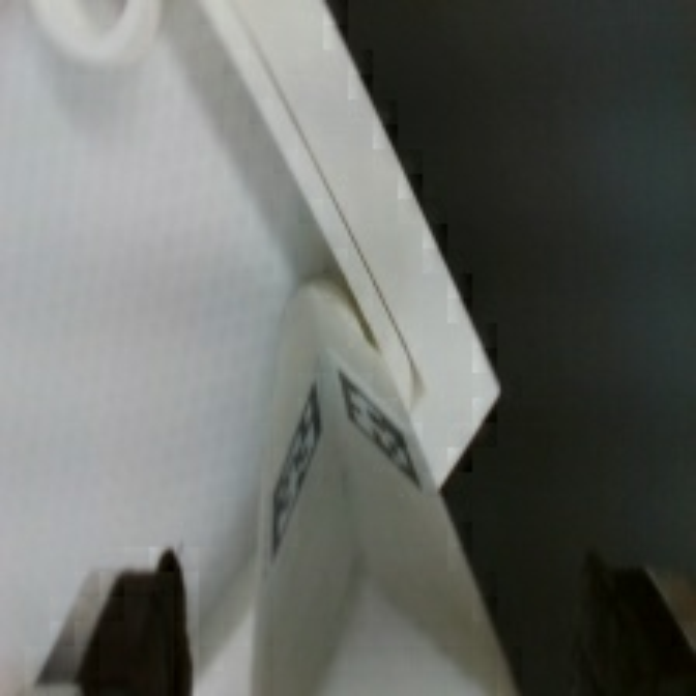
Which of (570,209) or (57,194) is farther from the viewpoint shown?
(570,209)

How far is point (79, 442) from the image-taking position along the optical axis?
0.18 meters

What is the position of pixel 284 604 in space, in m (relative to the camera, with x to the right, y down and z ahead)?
(-0.012, 0.027, 0.089)

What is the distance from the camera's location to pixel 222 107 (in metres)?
0.17

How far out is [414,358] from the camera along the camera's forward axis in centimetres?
17.3

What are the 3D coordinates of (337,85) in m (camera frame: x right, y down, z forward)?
(-0.005, -0.046, 0.155)

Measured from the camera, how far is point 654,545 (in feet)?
0.76

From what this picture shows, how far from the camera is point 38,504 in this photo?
185 mm

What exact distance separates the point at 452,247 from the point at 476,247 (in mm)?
10

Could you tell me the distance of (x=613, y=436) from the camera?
8.66 inches

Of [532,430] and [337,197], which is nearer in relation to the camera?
[337,197]

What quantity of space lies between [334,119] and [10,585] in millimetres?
158

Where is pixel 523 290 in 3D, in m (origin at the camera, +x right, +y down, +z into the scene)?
(0.071, -0.012, 0.204)

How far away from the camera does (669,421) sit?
8.80 inches

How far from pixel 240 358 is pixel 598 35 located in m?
0.16

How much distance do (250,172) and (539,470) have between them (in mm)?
142

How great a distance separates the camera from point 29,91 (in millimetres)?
165

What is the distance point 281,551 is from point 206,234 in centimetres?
10.0

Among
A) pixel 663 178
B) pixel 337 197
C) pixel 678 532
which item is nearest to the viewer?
pixel 337 197

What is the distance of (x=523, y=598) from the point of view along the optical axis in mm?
225

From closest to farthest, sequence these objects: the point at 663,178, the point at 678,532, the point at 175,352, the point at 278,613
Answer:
1. the point at 278,613
2. the point at 175,352
3. the point at 663,178
4. the point at 678,532

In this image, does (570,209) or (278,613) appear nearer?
(278,613)

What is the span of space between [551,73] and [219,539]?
0.17 meters
